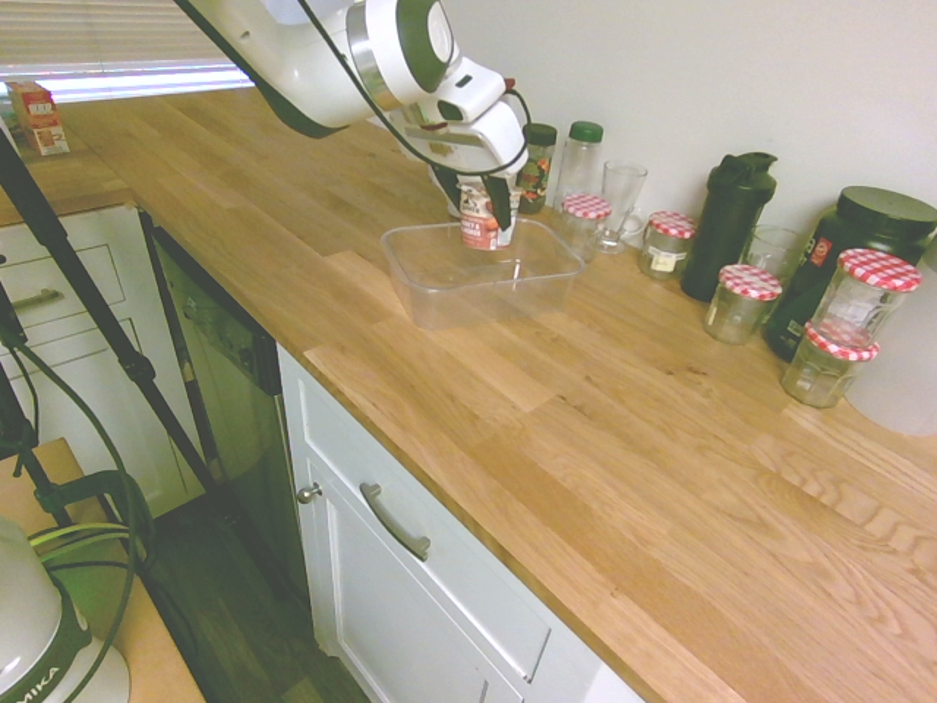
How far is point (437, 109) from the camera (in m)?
0.621
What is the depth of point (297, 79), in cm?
52.5
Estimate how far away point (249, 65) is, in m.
0.493
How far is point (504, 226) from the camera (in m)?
0.759
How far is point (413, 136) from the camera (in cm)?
72.6
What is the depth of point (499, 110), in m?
0.620
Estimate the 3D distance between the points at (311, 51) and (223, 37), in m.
0.083
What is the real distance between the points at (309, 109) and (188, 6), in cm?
13.6
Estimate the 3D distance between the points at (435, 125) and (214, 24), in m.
0.268
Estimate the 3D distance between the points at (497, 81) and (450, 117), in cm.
6.1
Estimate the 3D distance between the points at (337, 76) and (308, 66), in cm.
2.9
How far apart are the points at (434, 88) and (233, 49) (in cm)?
17.3
